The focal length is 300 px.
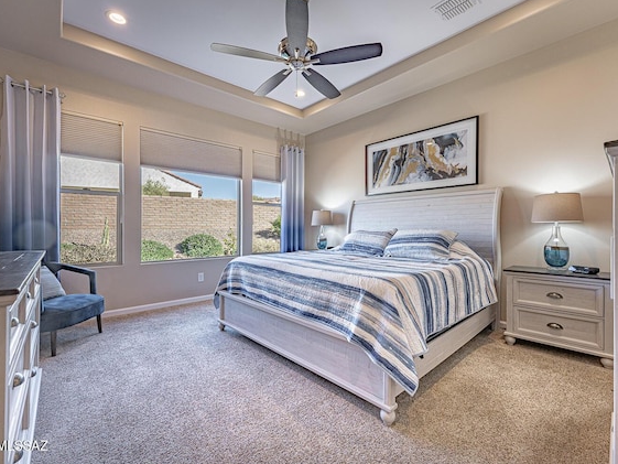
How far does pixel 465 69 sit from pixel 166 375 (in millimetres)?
4286

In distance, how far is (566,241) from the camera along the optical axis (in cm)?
292

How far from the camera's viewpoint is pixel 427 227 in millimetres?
3756

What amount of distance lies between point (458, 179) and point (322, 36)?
7.38 ft

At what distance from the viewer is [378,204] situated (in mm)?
4359

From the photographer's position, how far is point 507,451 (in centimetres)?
149

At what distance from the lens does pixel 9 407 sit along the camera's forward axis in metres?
0.94

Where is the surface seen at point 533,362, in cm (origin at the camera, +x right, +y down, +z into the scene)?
(184, 106, 247)

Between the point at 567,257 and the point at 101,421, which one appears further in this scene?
the point at 567,257

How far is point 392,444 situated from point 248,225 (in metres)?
3.87

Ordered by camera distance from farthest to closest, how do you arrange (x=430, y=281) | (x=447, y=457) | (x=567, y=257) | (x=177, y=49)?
(x=177, y=49), (x=567, y=257), (x=430, y=281), (x=447, y=457)

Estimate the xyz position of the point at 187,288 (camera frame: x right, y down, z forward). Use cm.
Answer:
(-178, 82, 428)

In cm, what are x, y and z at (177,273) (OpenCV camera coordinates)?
(-187, 60, 418)

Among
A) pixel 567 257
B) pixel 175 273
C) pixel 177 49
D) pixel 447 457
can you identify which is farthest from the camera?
pixel 175 273

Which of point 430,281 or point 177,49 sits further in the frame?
point 177,49

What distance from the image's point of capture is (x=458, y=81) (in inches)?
143

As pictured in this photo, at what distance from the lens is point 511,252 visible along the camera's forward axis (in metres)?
3.23

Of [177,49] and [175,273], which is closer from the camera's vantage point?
[177,49]

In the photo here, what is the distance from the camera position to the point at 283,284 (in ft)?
7.82

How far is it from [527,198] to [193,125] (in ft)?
14.1

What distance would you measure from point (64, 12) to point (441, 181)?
427 cm

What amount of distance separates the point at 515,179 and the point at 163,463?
3.83 metres

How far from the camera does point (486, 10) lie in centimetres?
270
